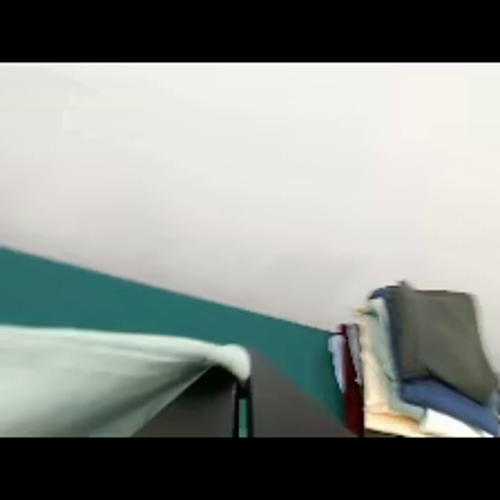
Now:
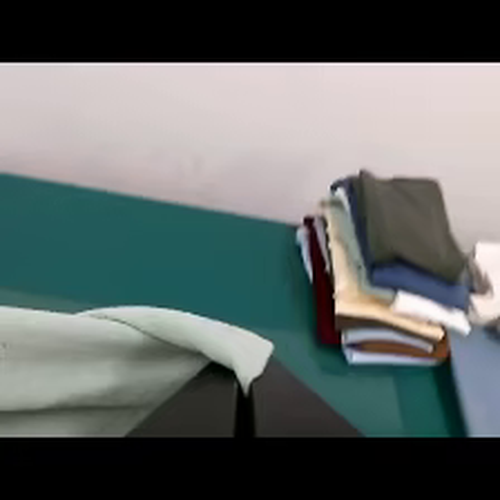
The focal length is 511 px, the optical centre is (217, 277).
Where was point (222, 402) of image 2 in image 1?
on the gripper
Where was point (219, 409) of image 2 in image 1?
on the gripper
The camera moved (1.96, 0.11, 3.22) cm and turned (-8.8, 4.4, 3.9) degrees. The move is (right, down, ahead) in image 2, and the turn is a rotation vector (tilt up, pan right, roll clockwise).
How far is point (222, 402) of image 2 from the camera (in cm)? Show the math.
Same point in image 1: it moves with the camera, so can't triangulate
Depth by eye ≈ 11.9 cm
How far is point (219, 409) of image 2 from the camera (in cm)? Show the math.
Same point in image 1: it moves with the camera, so can't triangulate
Depth by eye ≈ 11.6 cm
